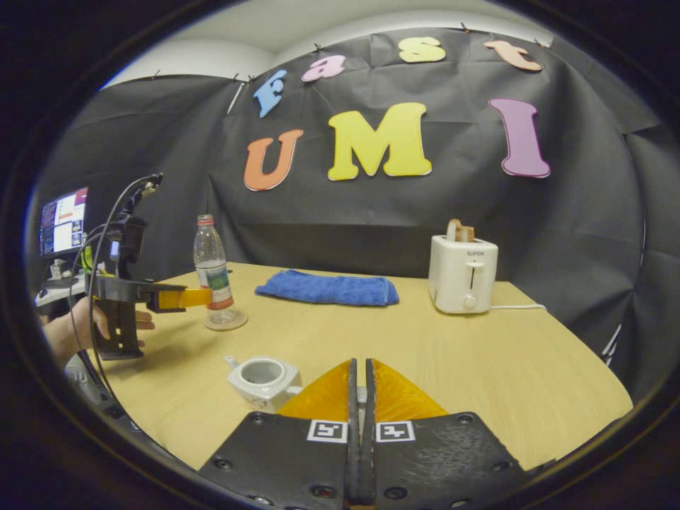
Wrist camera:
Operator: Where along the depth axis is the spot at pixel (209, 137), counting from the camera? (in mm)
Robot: 978
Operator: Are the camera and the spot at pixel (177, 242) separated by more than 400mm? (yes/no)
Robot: Yes.
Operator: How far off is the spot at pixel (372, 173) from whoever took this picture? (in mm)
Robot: 676
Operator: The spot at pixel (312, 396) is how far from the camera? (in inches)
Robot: 3.6
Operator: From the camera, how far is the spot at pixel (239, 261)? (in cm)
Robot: 100.8
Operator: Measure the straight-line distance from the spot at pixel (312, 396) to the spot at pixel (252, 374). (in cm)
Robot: 12.3
